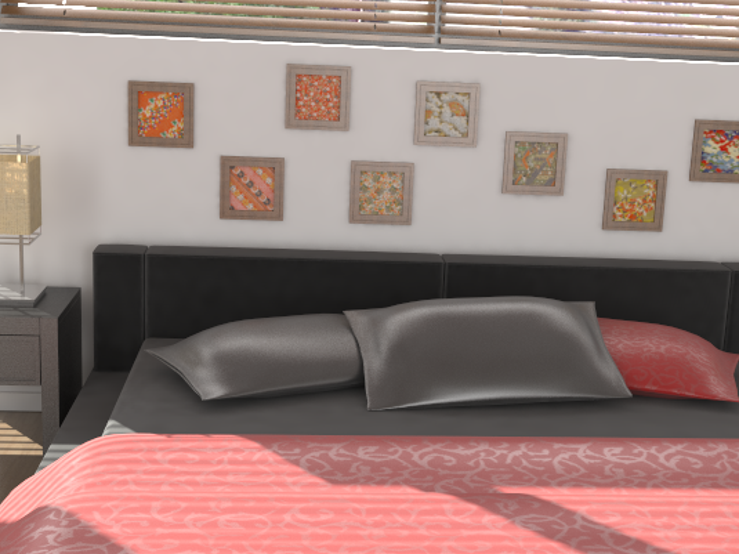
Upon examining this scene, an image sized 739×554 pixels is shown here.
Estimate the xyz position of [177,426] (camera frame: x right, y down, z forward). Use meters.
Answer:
(-0.47, 0.36, 2.98)

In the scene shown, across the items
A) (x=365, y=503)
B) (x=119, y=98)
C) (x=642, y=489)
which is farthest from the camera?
(x=119, y=98)

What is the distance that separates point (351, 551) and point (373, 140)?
1.94 meters

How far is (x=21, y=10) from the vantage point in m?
4.01

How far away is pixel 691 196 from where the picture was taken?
157 inches

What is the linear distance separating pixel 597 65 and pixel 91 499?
7.36 feet

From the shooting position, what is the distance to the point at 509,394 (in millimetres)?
3193

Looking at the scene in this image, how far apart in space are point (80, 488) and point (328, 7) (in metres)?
2.14

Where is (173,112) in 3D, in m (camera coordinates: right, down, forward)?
(-0.61, -0.51, 3.83)

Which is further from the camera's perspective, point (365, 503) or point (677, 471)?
point (677, 471)

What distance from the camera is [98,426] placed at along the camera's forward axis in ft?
10.9

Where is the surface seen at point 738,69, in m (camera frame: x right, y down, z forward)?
(1.18, -0.66, 3.92)

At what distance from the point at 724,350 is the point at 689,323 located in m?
0.16

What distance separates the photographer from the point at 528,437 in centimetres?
289

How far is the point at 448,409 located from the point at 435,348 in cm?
16

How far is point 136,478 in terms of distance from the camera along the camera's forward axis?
8.42 ft

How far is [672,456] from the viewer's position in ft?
9.16

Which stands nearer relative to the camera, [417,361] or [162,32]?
[417,361]

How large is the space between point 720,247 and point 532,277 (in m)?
0.69

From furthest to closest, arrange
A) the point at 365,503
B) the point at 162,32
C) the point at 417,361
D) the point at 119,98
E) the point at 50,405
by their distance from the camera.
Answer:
the point at 162,32
the point at 119,98
the point at 50,405
the point at 417,361
the point at 365,503

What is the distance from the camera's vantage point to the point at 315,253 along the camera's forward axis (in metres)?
3.81

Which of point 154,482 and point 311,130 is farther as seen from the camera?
point 311,130

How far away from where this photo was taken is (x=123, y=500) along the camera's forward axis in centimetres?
239
